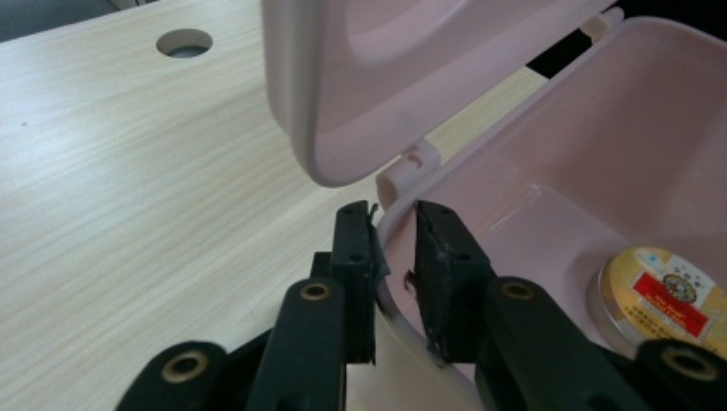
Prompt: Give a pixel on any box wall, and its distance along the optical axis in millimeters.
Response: x=390, y=223, 92 mm

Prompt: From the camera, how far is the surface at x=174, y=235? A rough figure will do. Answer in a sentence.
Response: It's 231 mm away.

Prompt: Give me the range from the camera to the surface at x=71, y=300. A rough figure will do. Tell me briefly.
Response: 201 mm from the camera.

